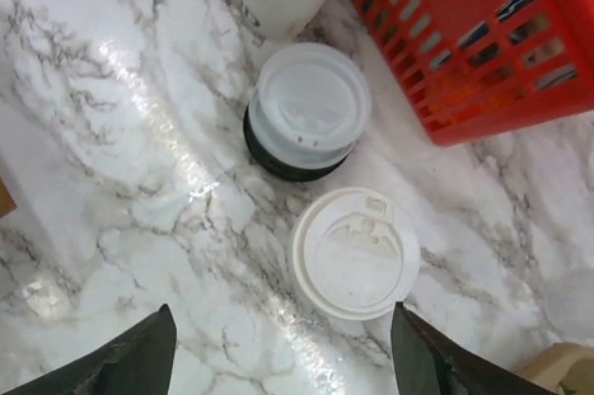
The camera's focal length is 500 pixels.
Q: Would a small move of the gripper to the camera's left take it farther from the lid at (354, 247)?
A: Yes
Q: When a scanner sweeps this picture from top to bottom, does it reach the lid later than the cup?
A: Yes
